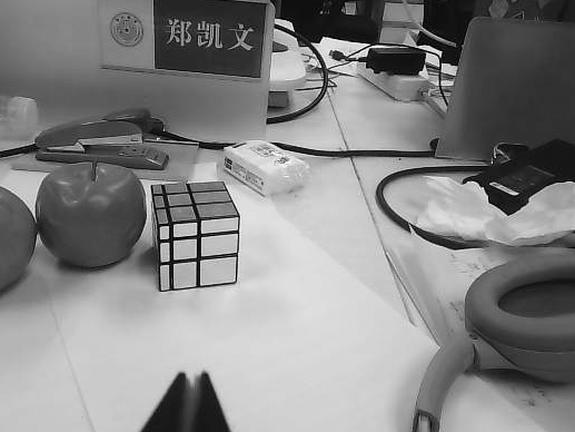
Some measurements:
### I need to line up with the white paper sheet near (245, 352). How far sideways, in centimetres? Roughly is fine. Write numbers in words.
right by one centimetre

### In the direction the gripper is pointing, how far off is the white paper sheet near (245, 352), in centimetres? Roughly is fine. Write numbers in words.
fifteen centimetres

